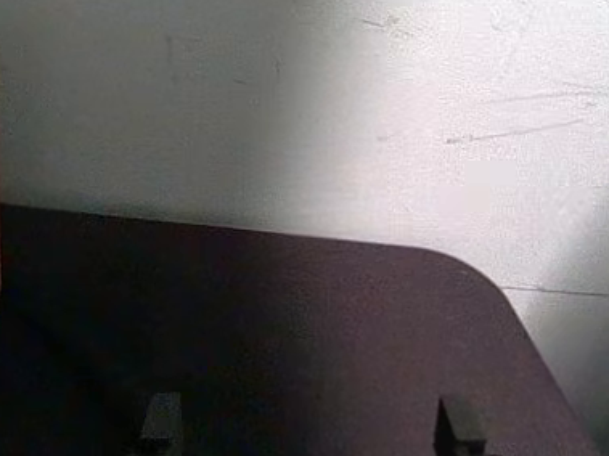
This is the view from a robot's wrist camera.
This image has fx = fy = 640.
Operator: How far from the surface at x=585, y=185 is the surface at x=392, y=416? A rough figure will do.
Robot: 25 cm
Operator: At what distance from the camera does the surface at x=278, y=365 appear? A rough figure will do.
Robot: 32 cm
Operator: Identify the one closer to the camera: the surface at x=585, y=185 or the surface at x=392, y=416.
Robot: The surface at x=392, y=416
